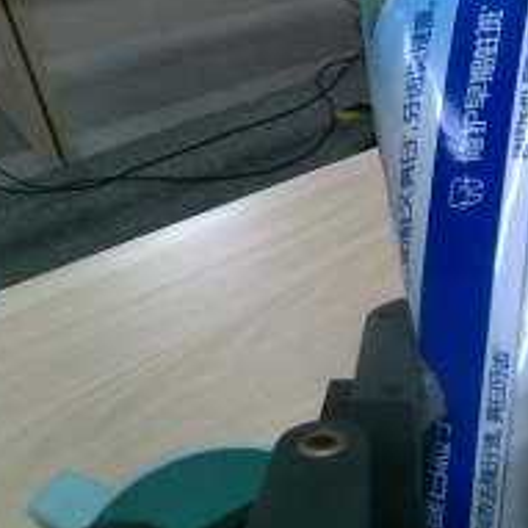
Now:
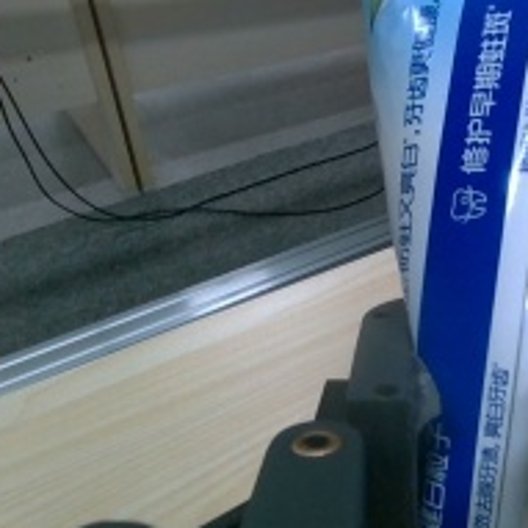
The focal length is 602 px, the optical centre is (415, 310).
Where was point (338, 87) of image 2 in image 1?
[266, 49]
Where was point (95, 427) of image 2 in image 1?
[9, 346]
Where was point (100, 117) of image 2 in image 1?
[13, 85]
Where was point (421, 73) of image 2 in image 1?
moved
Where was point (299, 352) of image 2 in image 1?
[201, 275]
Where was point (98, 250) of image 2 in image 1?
[22, 223]
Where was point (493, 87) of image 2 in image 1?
moved
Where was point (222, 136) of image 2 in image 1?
[146, 103]
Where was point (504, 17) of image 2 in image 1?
moved
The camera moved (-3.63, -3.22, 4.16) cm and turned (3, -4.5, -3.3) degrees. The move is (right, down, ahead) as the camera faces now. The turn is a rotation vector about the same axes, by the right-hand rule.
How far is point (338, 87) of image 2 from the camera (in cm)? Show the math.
Same point in image 1: (266, 49)
Lens distortion: small
With the camera's turn undone = (266, 49) rotated by (-3, 4.5, 3.3) degrees = (332, 83)
Disparity in x = 332 - 338 = -6 px, too small to triangulate
Depth: about 192.8 cm
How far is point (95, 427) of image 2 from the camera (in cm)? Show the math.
Same point in image 1: (9, 346)
Lens distortion: small
With the camera's turn undone = (9, 346) rotated by (-3, 4.5, 3.3) degrees = (71, 354)
Disparity in y = 354 - 427 = -73 px
Pixels from centre = 354 - 310 = 44 px
Depth = (focal length * move down - pixels from centre * move ahead) / disparity = (602 * (-3.22) - 44 * 4.16) / (-73) = (-1938.44 - 183.04) / (-73) = -2121.48 / (-73) = 29.1 cm
